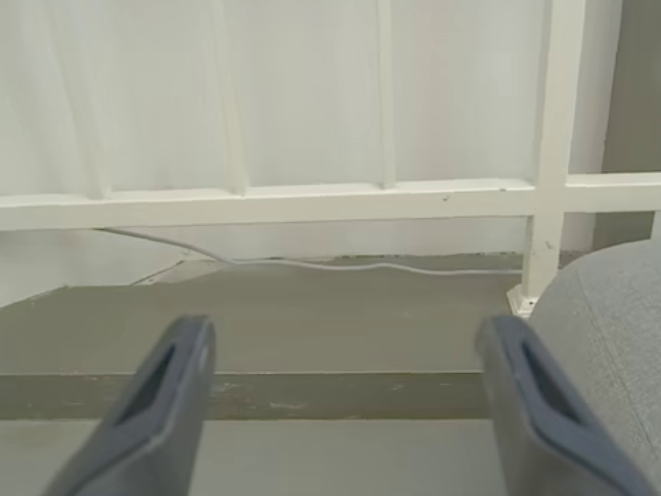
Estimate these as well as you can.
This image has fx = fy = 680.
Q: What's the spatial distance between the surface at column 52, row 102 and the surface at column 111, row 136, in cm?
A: Around 10.3 cm
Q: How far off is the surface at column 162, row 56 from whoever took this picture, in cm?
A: Around 103.5 cm
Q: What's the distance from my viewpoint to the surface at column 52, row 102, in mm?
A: Around 990 mm
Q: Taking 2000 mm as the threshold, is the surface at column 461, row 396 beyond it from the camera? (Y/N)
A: N
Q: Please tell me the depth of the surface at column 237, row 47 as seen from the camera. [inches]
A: Around 40.1 in
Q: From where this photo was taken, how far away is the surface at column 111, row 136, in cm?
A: Around 106.1 cm
